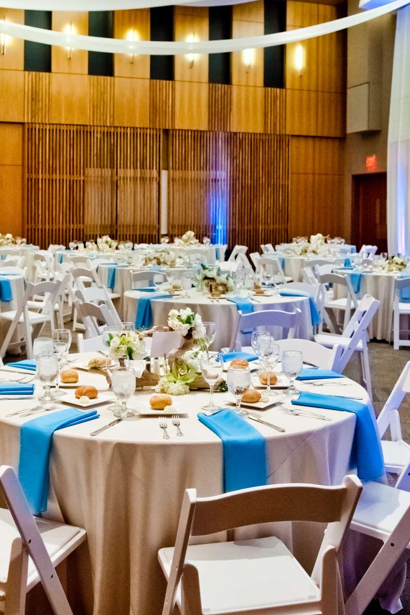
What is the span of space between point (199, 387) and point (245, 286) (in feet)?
11.9

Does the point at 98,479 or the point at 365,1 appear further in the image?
the point at 365,1

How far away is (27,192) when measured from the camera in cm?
1522

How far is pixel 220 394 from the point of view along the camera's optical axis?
301cm

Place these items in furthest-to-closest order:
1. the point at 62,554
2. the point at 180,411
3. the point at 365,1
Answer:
the point at 365,1, the point at 180,411, the point at 62,554

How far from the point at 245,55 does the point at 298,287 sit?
36.7 ft

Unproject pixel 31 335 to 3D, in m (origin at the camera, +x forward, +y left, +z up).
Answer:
(7.39, 1.86, -0.29)

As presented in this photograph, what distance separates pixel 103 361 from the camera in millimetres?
3286

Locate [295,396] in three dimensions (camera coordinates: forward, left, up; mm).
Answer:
(2928, -361, -355)

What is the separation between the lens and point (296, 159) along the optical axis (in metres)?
17.4

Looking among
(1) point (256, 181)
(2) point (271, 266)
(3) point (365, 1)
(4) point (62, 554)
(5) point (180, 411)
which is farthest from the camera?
(1) point (256, 181)

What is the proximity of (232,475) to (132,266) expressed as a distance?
7.27 m

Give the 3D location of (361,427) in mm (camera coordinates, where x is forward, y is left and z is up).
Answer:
(2748, -582, -445)

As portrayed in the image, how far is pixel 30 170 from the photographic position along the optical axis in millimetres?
15175

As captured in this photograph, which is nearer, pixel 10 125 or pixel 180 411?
pixel 180 411

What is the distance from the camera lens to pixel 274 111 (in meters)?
16.9

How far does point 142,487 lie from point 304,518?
2.09ft

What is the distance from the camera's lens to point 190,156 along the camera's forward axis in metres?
16.4

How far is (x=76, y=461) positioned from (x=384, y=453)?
5.27 feet

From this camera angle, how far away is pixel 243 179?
667 inches

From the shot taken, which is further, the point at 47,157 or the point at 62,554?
the point at 47,157

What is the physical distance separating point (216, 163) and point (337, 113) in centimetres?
349

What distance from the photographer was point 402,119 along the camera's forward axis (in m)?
15.7
